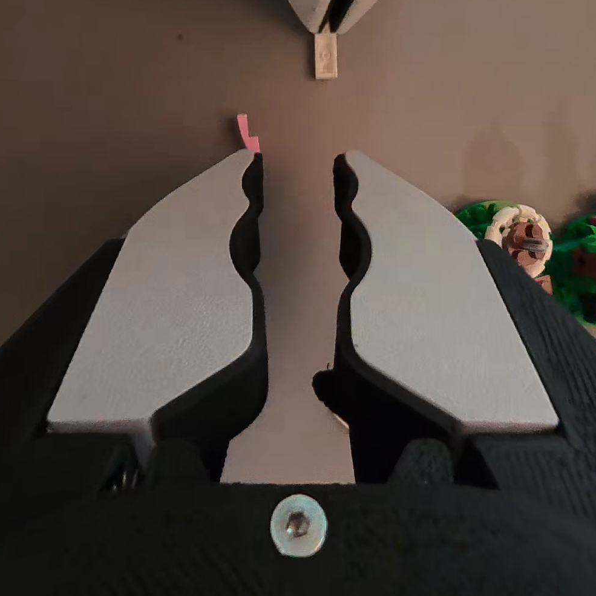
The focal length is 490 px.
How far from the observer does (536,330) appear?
0.259ft

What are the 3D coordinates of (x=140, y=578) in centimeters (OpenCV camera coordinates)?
(-1.5, 2.5, 5.4)

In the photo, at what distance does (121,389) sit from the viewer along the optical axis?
72 mm

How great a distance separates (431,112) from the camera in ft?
0.59

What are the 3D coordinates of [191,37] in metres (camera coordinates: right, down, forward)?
(-0.037, -0.091, 0.153)

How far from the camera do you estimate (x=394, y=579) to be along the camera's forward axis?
53 mm

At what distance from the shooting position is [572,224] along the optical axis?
0.20 metres

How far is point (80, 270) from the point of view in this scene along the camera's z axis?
0.09 metres

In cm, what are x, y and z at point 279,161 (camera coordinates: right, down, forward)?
(-0.6, -5.1, 17.0)

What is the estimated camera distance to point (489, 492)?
0.06m

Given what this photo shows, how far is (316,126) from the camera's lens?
171 millimetres

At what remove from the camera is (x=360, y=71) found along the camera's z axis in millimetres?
170
